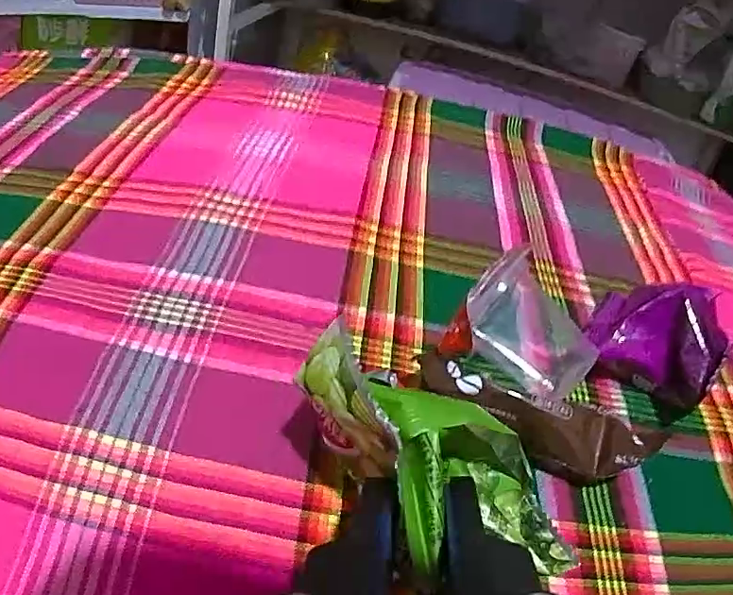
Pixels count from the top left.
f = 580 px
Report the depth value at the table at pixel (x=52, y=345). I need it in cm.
17.2 cm.
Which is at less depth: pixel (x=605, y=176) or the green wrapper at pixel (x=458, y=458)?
The green wrapper at pixel (x=458, y=458).
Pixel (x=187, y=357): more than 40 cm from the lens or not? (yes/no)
No.
